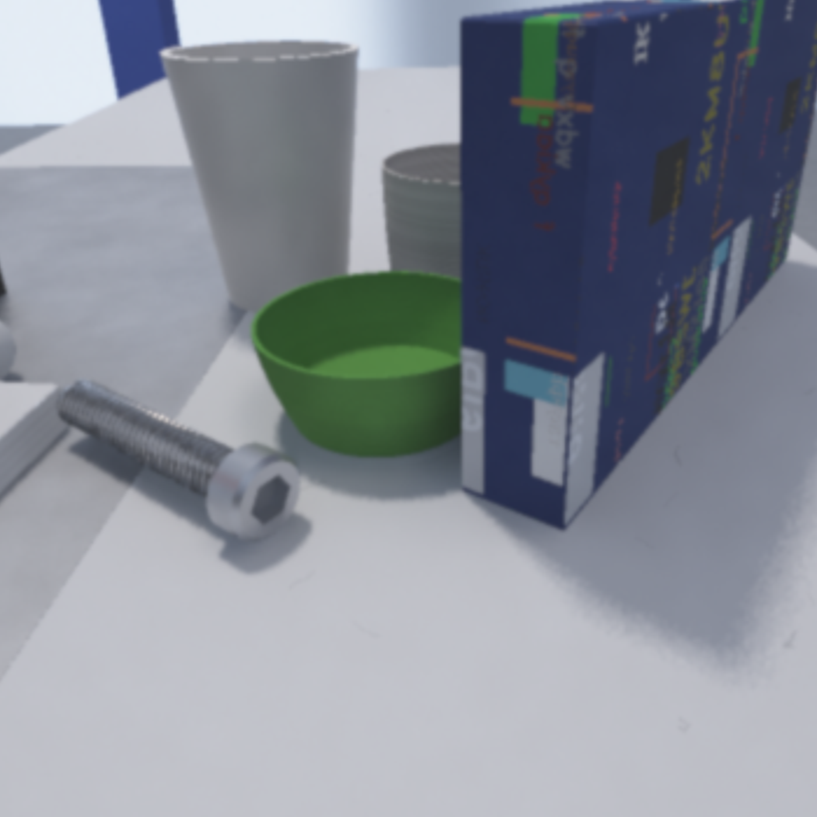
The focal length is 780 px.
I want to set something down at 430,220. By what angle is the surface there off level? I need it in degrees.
89°
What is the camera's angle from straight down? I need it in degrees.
59°
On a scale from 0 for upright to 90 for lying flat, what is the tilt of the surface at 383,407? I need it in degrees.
14°
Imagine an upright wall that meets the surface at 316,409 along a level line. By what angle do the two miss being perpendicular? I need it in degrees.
74°
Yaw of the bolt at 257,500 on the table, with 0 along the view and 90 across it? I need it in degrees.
50°
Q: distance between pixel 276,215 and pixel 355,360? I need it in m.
0.08 m
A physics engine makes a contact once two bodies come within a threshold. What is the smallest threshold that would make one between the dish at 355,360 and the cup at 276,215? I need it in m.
0.05 m
